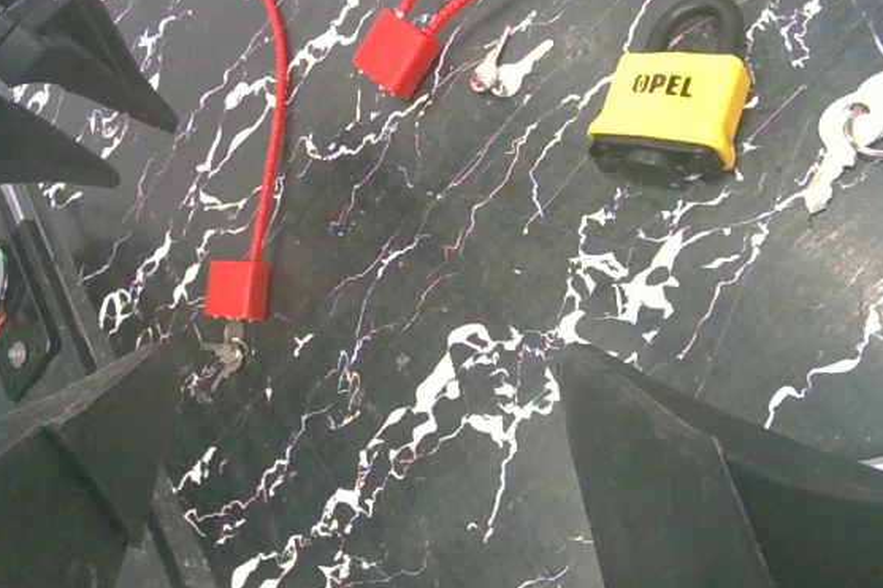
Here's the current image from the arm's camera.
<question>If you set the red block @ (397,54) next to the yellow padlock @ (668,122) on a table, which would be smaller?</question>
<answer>The red block.</answer>
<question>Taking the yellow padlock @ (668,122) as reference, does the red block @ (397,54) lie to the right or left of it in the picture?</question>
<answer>Left.</answer>
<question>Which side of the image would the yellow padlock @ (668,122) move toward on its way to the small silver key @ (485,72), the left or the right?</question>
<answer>Left.</answer>
